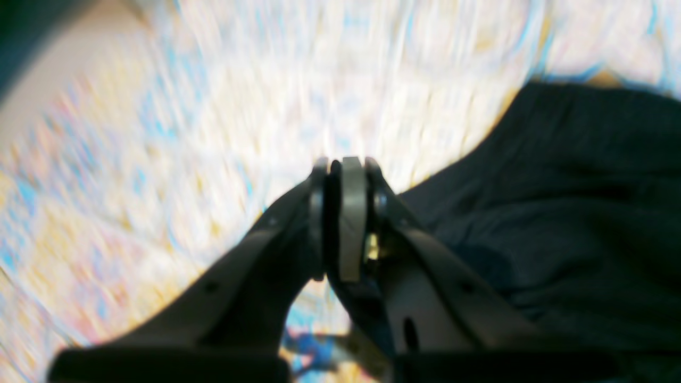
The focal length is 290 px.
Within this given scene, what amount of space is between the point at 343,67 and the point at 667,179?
22.9 centimetres

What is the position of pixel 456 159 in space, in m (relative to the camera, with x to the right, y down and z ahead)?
(0.075, -0.024, 0.198)

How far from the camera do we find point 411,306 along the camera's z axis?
7.7 centimetres

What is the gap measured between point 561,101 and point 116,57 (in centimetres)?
50.2

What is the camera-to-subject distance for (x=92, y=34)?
0.42m

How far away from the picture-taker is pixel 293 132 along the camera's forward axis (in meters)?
0.25

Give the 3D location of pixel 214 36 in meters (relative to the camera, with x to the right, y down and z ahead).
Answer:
(-0.150, -0.178, 0.326)

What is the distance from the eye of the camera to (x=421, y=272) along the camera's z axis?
0.233 ft

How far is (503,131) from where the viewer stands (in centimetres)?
19.4

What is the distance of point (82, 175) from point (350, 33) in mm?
345

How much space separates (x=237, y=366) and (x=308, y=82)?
0.843 ft

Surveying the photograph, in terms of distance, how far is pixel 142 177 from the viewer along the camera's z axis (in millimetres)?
299

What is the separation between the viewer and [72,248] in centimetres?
30.6

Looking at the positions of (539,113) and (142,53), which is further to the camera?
(142,53)

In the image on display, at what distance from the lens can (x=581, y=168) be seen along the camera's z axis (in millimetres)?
164

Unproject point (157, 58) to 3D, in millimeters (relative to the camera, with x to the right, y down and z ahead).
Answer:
(-231, -166, 351)

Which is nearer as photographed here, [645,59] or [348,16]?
[645,59]

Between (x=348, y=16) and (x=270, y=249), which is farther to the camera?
(x=348, y=16)

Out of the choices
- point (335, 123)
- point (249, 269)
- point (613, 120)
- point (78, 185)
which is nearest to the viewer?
point (249, 269)

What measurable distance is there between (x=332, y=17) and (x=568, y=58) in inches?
7.83

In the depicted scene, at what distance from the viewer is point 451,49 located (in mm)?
224

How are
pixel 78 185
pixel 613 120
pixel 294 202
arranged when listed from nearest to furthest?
pixel 294 202
pixel 613 120
pixel 78 185

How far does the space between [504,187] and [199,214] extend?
24.5 cm
